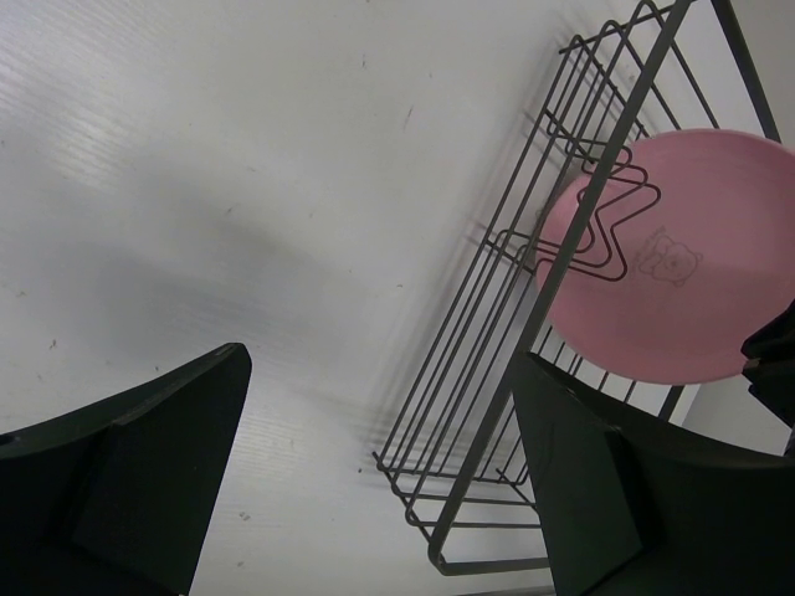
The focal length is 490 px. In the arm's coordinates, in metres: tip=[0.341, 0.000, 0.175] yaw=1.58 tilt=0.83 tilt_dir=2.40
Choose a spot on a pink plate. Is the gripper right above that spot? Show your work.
Pink plate: pixel (708, 253)
Spot straight below the gripper: (214, 260)
Error right in the picture ~ 0.337 m
Error up in the picture ~ -0.015 m
Picture right, in the arm's axes = (cos(yaw), sin(yaw)) = (cos(1.58), sin(1.58)) = (-0.009, 1.000)
Picture up, in the arm's axes = (-sin(yaw), cos(yaw)) = (-1.000, -0.009)
Move = error right * picture right + error up * picture up = 0.337 * (-0.009, 1.000) + (-0.015) * (-1.000, -0.009) = (0.012, 0.337) m
New position = tip + move = (0.341, 0.000) + (0.012, 0.337) = (0.353, 0.337) m
Distance to move = sqrt(0.012**2 + 0.337**2) = 0.337 m
Lined up (within 0.02 m)? 0.337 >= 0.02, so no
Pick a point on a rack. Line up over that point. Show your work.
Rack: pixel (451, 456)
Spot straight below the gripper: (214, 260)
Error right in the picture ~ 0.194 m
Error up in the picture ~ -0.210 m
Picture right, in the arm's axes = (cos(yaw), sin(yaw)) = (cos(1.58), sin(1.58)) = (-0.009, 1.000)
Picture up, in the arm's axes = (-sin(yaw), cos(yaw)) = (-1.000, -0.009)
Move = error right * picture right + error up * picture up = 0.194 * (-0.009, 1.000) + (-0.210) * (-1.000, -0.009) = (0.208, 0.196) m
New position = tip + move = (0.341, 0.000) + (0.208, 0.196) = (0.549, 0.196) m
Distance to move = sqrt(0.208**2 + 0.196**2) = 0.286 m
Lined up before moving (within 0.02 m)? 0.286 >= 0.02, so no
